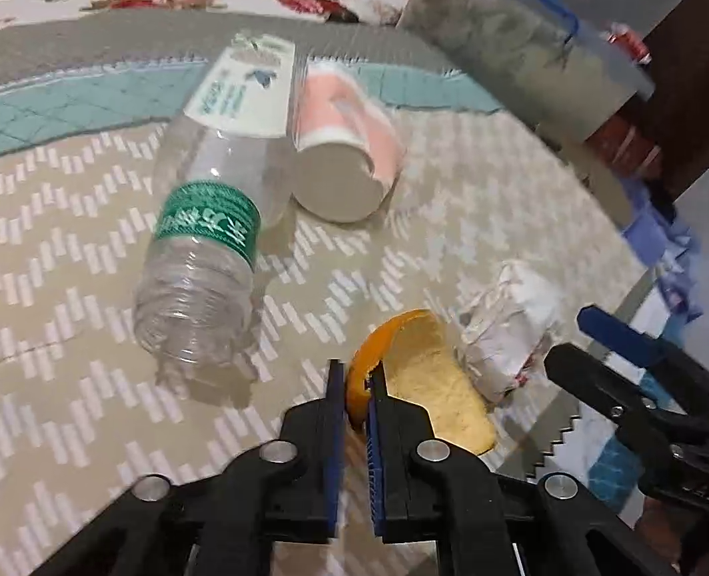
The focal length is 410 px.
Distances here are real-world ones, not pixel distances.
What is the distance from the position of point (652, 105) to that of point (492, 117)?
105.9 cm

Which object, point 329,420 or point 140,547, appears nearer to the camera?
point 140,547

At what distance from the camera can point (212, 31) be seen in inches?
12.90

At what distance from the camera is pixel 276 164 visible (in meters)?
0.159

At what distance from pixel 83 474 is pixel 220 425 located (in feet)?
0.188

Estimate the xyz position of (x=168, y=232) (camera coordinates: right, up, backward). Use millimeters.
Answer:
(-62, 18, -126)

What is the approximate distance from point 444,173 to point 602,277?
0.628 feet

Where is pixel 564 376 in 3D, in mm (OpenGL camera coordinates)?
(89, -38, -156)

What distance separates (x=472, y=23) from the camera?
55.7 centimetres

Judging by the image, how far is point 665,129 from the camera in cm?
100.6

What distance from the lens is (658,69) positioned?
3.119 ft

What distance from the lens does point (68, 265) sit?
0.148 m

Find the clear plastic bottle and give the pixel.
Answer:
(203, 255)

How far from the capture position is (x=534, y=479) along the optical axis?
187 mm

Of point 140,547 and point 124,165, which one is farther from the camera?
point 124,165

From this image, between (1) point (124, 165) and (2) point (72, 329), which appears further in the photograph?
(1) point (124, 165)

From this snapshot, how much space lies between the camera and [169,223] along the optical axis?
0.421 ft

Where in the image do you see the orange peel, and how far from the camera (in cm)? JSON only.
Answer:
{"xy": [420, 375], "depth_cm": 14.2}

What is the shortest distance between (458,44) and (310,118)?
1.811 feet
